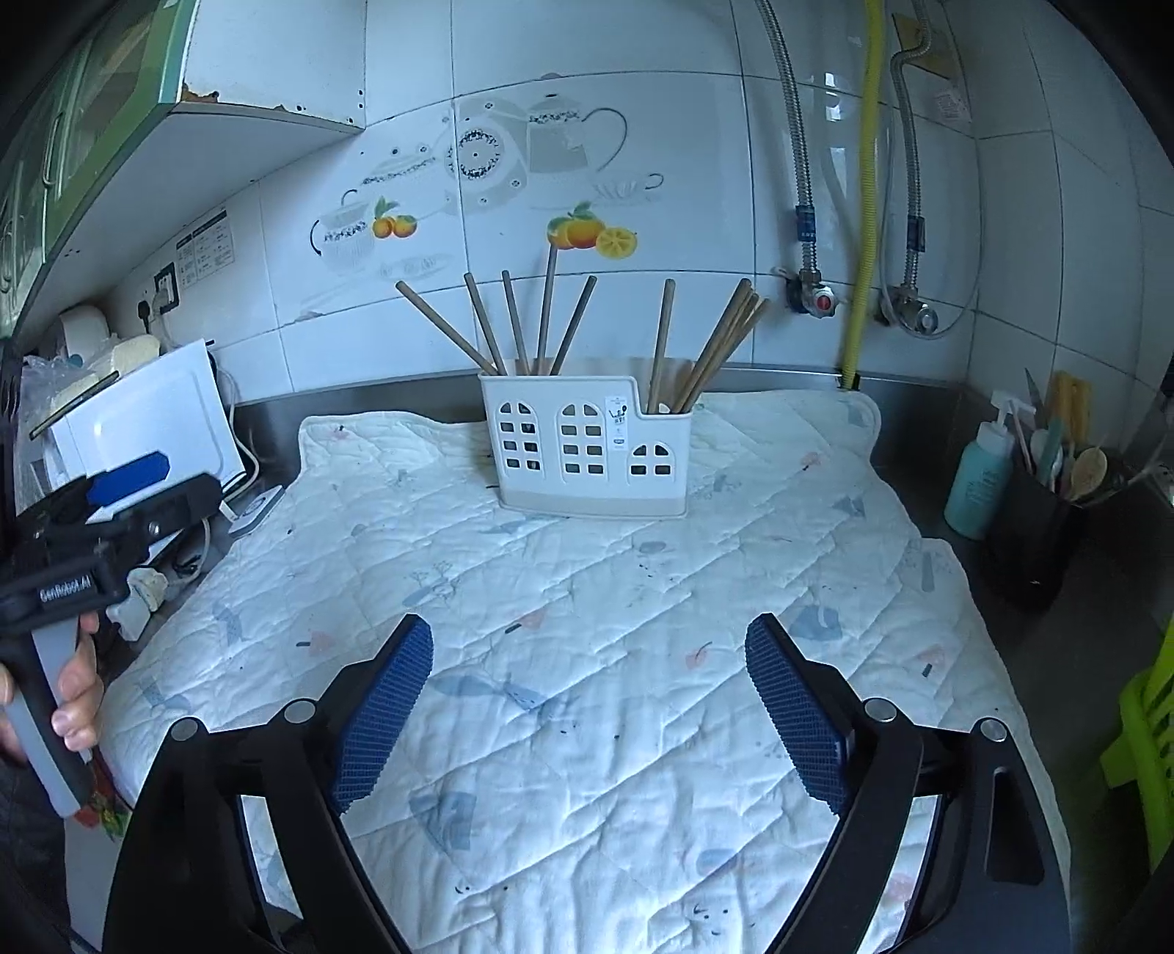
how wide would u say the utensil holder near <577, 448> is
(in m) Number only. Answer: 0.189
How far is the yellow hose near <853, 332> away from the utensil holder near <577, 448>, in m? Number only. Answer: 0.356
